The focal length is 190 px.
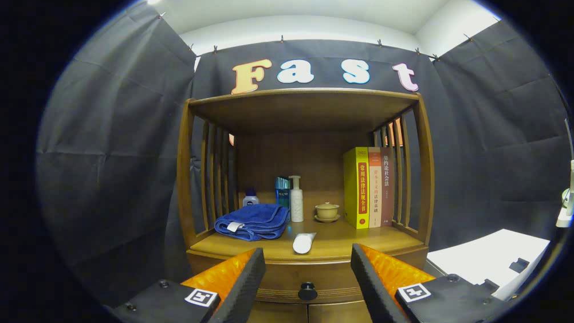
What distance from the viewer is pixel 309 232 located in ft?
1.579

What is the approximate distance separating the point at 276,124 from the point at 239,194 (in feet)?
1.081

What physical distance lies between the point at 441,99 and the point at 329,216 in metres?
1.254

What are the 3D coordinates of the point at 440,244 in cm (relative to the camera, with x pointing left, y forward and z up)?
(-96.0, 77.0, -59.3)

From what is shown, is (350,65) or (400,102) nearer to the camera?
(400,102)

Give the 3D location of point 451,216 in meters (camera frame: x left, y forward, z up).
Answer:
(-1.026, 0.784, -0.380)

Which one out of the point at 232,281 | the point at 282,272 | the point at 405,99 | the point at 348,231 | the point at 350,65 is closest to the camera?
the point at 232,281

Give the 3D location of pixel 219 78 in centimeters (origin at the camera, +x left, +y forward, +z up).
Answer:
(49.5, 116.4, 68.9)

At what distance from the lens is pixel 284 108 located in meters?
0.477

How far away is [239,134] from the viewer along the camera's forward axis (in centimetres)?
70.7

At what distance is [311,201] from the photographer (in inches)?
26.32

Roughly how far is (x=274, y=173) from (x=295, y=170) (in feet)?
0.255

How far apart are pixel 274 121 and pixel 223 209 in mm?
358

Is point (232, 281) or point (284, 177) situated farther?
point (284, 177)

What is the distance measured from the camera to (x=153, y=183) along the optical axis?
72.7 centimetres

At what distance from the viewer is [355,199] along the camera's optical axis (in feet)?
1.690

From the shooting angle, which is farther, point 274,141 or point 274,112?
point 274,141

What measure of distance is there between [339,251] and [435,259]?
0.384 metres

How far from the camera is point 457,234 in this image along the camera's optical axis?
749 mm

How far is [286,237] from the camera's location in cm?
44.9

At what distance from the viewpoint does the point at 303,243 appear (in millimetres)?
338

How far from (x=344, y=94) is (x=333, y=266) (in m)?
0.417

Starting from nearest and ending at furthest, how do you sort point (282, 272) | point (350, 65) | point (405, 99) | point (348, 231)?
1. point (282, 272)
2. point (405, 99)
3. point (348, 231)
4. point (350, 65)
